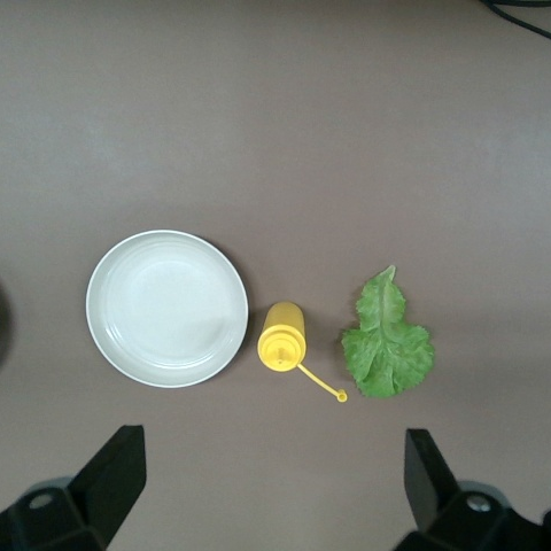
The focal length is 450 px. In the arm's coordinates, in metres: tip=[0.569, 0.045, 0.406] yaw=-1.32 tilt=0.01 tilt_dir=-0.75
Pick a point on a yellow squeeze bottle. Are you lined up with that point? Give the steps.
Yellow squeeze bottle: pixel (281, 336)
Where the gripper would land: (292, 289)
Error right in the picture ≈ -0.009 m
Error up in the picture ≈ -0.027 m
Picture right, in the arm's axes = (cos(yaw), sin(yaw)) = (cos(-1.32), sin(-1.32)) = (0.248, -0.969)
Picture up, in the arm's axes = (-sin(yaw), cos(yaw)) = (0.969, 0.248)
Move = error right · picture right + error up · picture up = -0.009 · (0.248, -0.969) + (-0.027) · (0.969, 0.248) = (-0.028, 0.002) m
Goal = tip + move = (0.569, 0.045) + (-0.028, 0.002) = (0.541, 0.047) m
Distance to move = √((-0.028)² + 0.002²) = 0.028 m
Lined up (within 0.02 m)? 0.028 ≥ 0.02, so no
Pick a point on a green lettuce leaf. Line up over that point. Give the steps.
Green lettuce leaf: pixel (387, 344)
Where the gripper would land: (292, 289)
Error right in the picture ≈ 0.121 m
Error up in the picture ≈ -0.072 m
Picture right, in the arm's axes = (cos(yaw), sin(yaw)) = (cos(-1.32), sin(-1.32)) = (0.248, -0.969)
Picture up, in the arm's axes = (-sin(yaw), cos(yaw)) = (0.969, 0.248)
Move = error right · picture right + error up · picture up = 0.121 · (0.248, -0.969) + (-0.072) · (0.969, 0.248) = (-0.040, -0.135) m
Goal = tip + move = (0.569, 0.045) + (-0.040, -0.135) = (0.529, -0.090) m
Distance to move = √((-0.040)² + (-0.135)²) = 0.141 m
Lined up before the move (within 0.02 m)? 0.141 ≥ 0.02, so no
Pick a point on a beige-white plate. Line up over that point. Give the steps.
Beige-white plate: pixel (168, 309)
Where the gripper would land: (292, 289)
Error right in the picture ≈ -0.159 m
Error up in the picture ≈ -0.022 m
Picture right, in the arm's axes = (cos(yaw), sin(yaw)) = (cos(-1.32), sin(-1.32)) = (0.248, -0.969)
Picture up, in the arm's axes = (-sin(yaw), cos(yaw)) = (0.969, 0.248)
Move = error right · picture right + error up · picture up = -0.159 · (0.248, -0.969) + (-0.022) · (0.969, 0.248) = (-0.061, 0.149) m
Goal = tip + move = (0.569, 0.045) + (-0.061, 0.149) = (0.508, 0.194) m
Distance to move = √((-0.061)² + 0.149²) = 0.161 m
Lined up before the move (within 0.02 m)? 0.161 ≥ 0.02, so no
